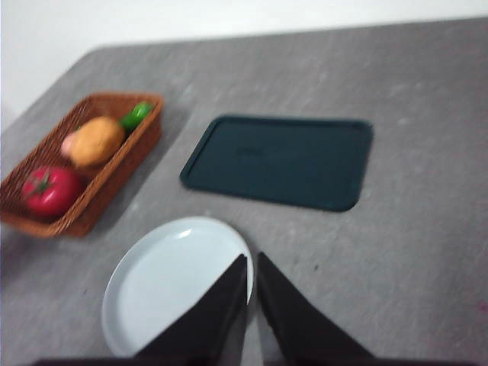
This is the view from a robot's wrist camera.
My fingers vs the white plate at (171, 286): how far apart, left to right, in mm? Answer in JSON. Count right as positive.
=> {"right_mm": -95}
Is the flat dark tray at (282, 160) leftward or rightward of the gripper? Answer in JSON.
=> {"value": "right"}
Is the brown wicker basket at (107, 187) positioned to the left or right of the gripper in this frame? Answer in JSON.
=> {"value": "left"}
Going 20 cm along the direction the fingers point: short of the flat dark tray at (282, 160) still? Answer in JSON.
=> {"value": true}
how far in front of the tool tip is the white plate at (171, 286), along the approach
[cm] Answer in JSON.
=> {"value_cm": 24}
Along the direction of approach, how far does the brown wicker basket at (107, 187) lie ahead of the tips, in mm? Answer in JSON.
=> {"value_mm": 374}
